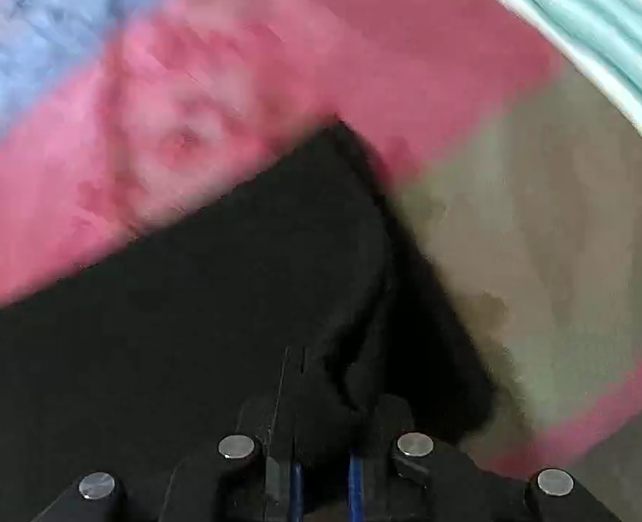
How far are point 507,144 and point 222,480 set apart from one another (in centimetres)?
15.4

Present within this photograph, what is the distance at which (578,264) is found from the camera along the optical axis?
148 mm

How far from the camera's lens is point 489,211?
159 millimetres

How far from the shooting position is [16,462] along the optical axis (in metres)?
0.17

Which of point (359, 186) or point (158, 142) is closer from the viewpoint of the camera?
point (359, 186)

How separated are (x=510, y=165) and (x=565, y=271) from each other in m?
0.04

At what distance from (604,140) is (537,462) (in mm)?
124

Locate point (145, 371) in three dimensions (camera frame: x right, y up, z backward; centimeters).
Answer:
(-6.9, -4.4, -16.5)

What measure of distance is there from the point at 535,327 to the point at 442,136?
0.08m

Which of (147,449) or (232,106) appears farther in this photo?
(232,106)

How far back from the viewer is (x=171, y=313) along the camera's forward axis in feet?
0.56

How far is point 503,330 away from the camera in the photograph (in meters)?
0.15

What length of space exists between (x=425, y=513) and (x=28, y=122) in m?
0.36

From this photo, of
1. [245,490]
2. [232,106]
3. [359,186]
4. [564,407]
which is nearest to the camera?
[245,490]

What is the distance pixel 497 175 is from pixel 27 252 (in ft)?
0.86

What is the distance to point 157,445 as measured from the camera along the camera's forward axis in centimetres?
15.2

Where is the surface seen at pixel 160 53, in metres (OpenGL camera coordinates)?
(-0.104, 0.133, -0.257)

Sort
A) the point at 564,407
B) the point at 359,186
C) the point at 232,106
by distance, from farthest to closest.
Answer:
the point at 232,106 → the point at 359,186 → the point at 564,407

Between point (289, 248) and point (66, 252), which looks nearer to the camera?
point (289, 248)

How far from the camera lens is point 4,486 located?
0.17m

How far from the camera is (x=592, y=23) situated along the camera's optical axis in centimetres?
16.1

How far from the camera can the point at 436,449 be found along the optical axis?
7.5 centimetres

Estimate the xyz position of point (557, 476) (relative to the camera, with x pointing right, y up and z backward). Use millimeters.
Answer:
(41, -38, -65)
